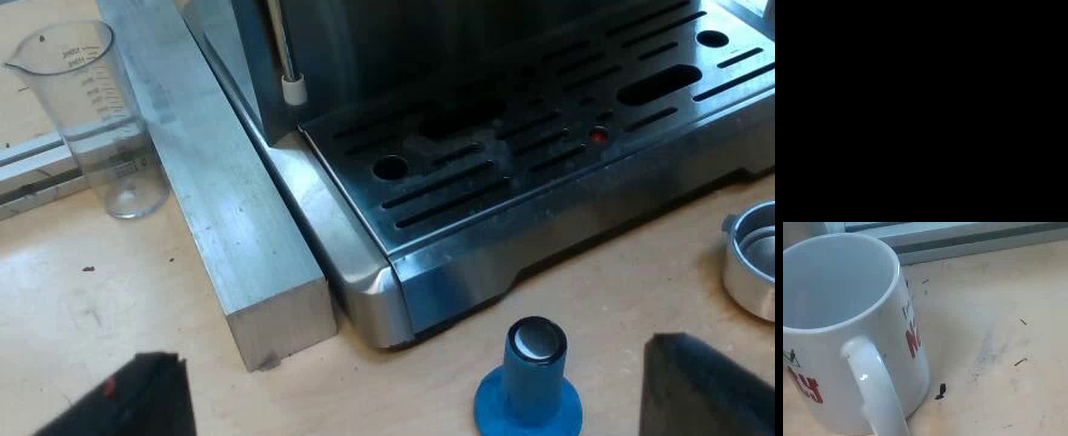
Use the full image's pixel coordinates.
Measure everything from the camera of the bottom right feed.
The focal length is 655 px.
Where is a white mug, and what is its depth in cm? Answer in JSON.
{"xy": [837, 335], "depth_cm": 33.6}
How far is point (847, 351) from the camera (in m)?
0.341
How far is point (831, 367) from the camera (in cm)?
35.3
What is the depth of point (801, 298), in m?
0.394
